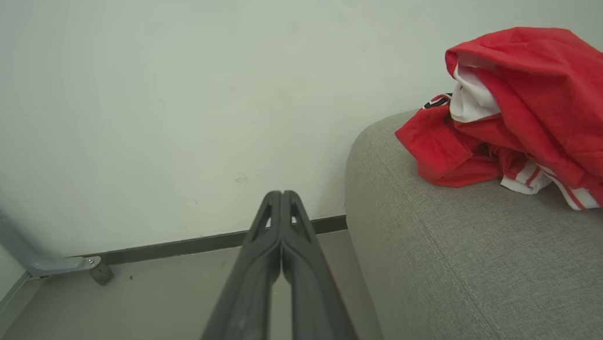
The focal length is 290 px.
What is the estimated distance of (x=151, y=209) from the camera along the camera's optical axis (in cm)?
69.0

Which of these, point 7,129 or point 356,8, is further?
point 7,129

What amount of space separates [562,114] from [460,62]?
3.25 inches

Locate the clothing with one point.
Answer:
[546, 113]

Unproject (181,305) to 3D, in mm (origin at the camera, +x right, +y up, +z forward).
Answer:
(-281, -316, 628)

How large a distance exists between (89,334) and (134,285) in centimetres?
13.8

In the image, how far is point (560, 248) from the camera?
0.221 m

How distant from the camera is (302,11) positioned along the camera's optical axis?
1.629ft

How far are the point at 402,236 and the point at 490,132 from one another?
0.138m

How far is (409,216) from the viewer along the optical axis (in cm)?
32.3

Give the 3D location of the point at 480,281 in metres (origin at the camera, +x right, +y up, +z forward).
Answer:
(0.149, -0.093, 0.230)

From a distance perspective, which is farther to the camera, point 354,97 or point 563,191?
point 354,97

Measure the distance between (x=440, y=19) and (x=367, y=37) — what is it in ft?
0.417

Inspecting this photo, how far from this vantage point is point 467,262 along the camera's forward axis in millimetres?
247

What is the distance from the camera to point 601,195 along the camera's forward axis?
220 millimetres

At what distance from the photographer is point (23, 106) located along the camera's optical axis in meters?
0.550

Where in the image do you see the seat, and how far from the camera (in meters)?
(471, 274), 0.238 meters

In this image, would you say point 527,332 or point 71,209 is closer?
point 527,332

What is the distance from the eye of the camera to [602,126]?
185 millimetres
